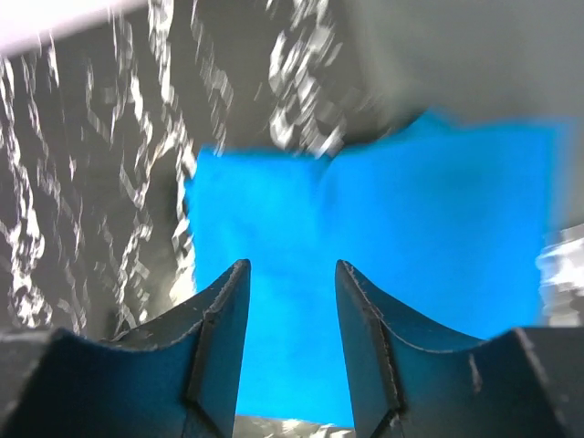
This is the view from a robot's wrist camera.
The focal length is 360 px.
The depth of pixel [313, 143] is 27.1 centimetres.
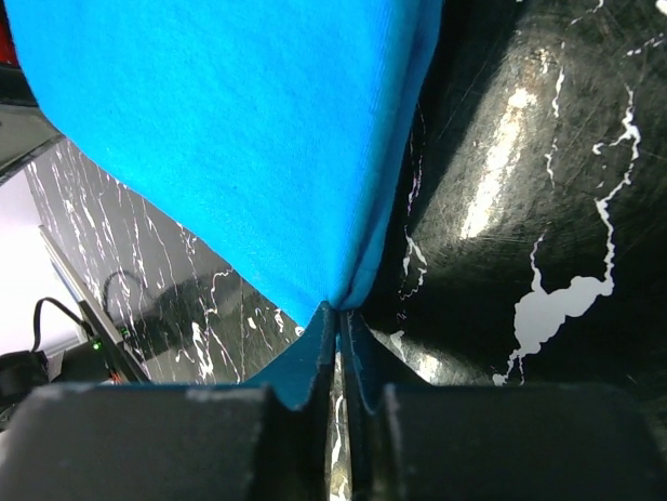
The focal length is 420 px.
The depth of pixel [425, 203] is 11.1 centimetres.
